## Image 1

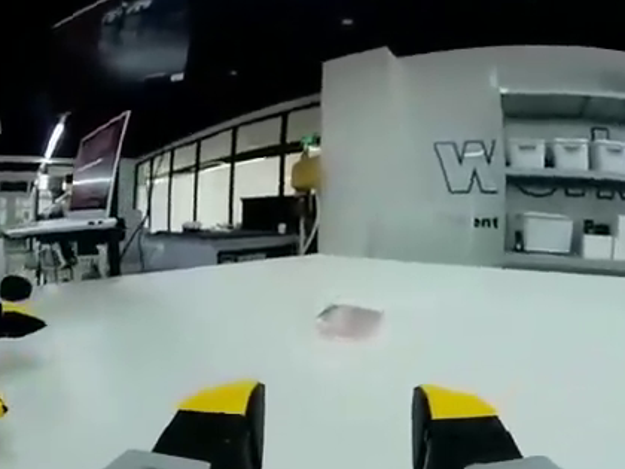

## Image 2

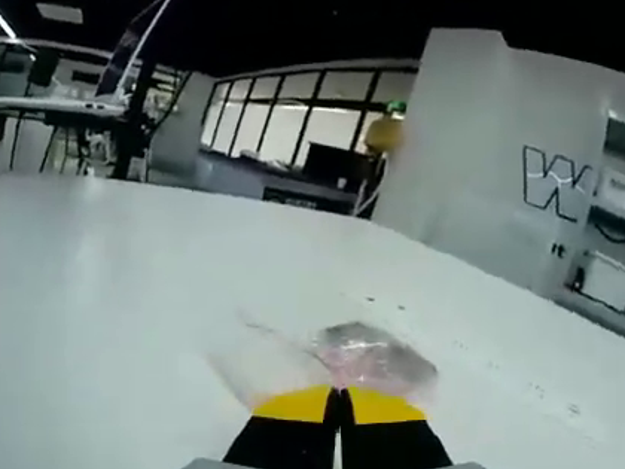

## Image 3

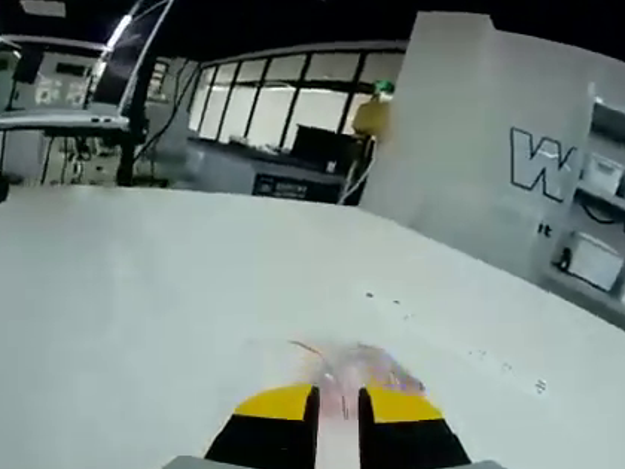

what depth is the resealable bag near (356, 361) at 0.24 meters
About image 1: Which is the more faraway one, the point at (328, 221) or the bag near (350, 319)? the point at (328, 221)
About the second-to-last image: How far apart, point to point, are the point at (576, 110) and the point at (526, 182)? 0.79 meters
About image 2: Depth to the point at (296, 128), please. 4.45 meters
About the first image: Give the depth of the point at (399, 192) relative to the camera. 2.72 meters
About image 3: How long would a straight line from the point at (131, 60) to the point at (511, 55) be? 2.81 meters
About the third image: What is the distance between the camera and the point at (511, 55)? 1.98 meters
